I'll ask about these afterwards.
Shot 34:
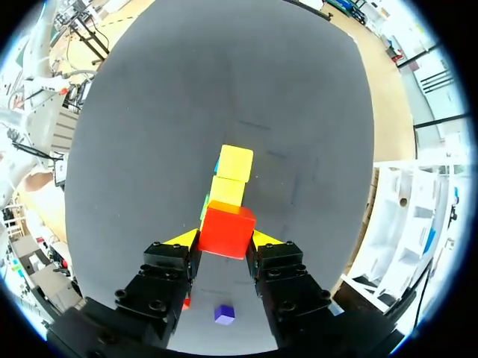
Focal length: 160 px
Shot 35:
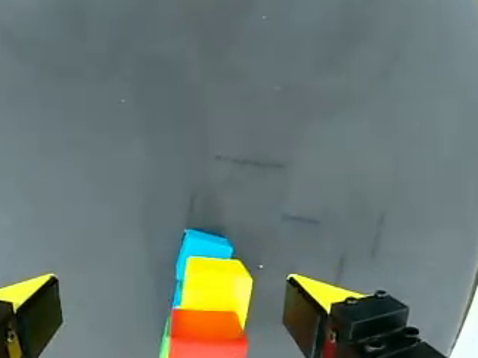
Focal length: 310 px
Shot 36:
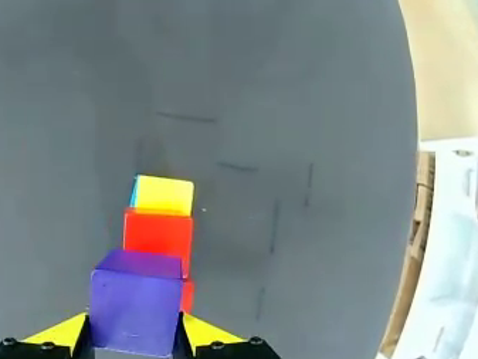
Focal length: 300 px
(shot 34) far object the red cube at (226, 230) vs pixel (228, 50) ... pixel (228, 50)
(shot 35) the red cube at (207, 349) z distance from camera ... 4.2 inches
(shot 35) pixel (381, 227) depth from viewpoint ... 9.8 inches
